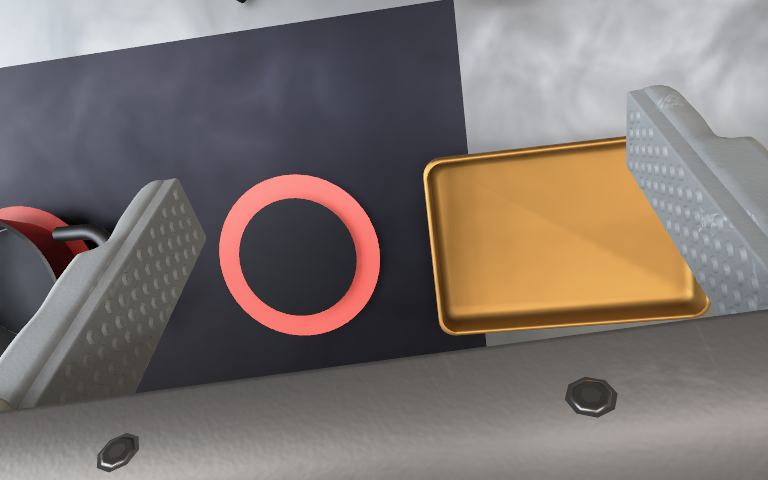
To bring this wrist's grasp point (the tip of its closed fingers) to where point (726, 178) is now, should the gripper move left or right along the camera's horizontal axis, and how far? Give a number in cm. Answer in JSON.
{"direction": "right", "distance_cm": 5.5}

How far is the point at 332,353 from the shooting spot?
41.4 cm

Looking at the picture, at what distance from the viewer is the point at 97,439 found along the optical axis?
0.223 feet

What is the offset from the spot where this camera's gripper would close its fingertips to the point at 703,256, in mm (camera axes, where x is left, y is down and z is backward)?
(-53, 20, 46)

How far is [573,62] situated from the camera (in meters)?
0.358

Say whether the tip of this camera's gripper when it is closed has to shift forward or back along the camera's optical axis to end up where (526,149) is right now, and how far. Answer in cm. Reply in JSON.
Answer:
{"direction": "forward", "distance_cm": 19.6}

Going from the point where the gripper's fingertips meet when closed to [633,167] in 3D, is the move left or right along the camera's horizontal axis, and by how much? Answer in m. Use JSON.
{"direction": "right", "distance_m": 0.055}

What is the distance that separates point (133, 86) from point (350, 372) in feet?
1.256

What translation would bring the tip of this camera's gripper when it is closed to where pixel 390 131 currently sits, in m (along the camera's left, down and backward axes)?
(-0.001, -0.051, -0.228)

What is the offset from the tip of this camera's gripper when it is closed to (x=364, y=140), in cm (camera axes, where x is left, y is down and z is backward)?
(1.6, -4.6, -23.1)

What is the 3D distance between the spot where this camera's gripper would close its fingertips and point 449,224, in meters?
0.235

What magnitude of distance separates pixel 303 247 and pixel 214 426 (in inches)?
13.06

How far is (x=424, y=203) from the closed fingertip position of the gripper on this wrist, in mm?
235

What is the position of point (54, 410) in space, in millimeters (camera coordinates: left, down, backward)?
(40, 21, -73)

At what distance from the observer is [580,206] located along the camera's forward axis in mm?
371

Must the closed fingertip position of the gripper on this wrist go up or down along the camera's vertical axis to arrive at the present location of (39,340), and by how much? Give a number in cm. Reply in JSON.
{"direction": "down", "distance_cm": 3.5}

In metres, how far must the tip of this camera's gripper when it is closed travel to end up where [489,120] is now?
0.235

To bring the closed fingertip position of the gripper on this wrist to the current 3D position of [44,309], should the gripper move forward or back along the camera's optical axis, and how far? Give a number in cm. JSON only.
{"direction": "back", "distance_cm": 3.5}

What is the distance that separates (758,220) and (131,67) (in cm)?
39.0

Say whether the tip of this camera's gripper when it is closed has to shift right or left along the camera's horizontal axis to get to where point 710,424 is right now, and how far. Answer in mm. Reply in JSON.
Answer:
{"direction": "right", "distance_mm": 25}
